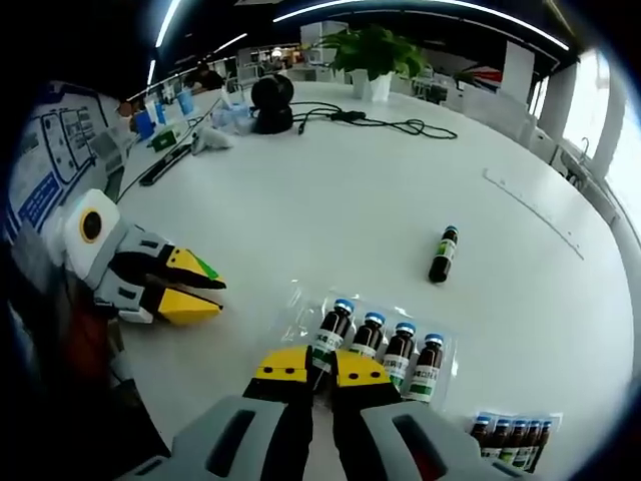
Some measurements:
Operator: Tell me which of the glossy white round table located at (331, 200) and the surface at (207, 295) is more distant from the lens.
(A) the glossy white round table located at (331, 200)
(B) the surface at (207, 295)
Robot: A
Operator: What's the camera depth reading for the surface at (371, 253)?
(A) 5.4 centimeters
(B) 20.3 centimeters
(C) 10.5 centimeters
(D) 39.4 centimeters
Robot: B
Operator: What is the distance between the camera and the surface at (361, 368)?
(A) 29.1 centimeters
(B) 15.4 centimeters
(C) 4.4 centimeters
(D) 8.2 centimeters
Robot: D
